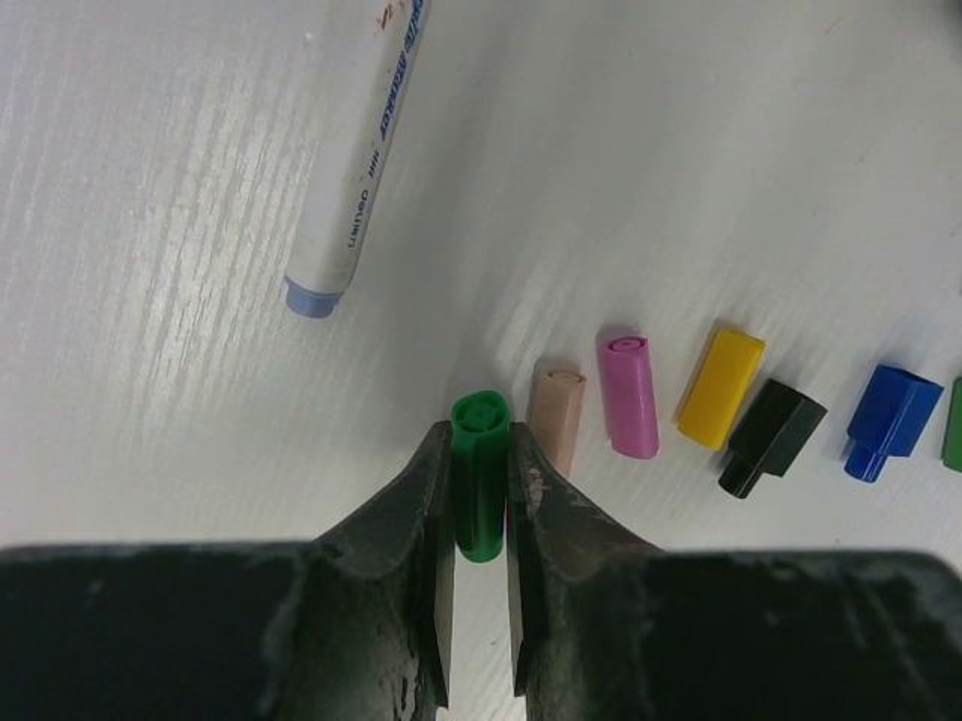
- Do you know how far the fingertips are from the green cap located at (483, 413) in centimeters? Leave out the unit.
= 1.8
